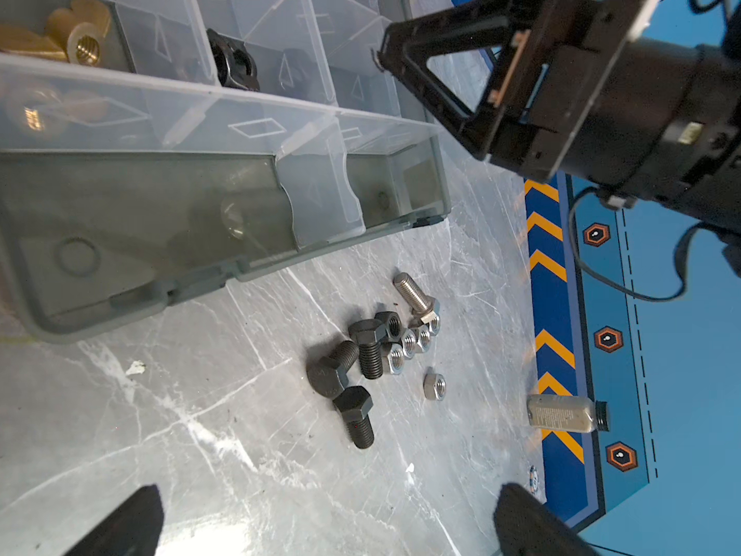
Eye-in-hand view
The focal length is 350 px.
1. Working up from the photo's lower edge, would the brass wing nut seen at [78, 27] be met sooner than the silver nut seen at [434, 386]?
no
2. A scan reads the image's pixels row by row starting from the bottom. Which does it reach first, the silver nut seen at [434, 386] or the brass wing nut seen at [78, 27]?
the silver nut
3. Once the picture is given a quarter turn to the left, is the silver nut seen at [434, 386] positioned higher or lower than the brass wing nut seen at [78, 27]?
higher
4. Suppose the silver nut seen at [434, 386] and the brass wing nut seen at [78, 27] swapped spots. In the image, which side of the silver nut seen at [434, 386] would the brass wing nut seen at [78, 27] then be on: right or left?
right
5. In a nearest-first ordering of the silver nut seen at [434, 386] and the brass wing nut seen at [78, 27] by distance from the camera, would placing the brass wing nut seen at [78, 27] first be correct or wrong?
correct
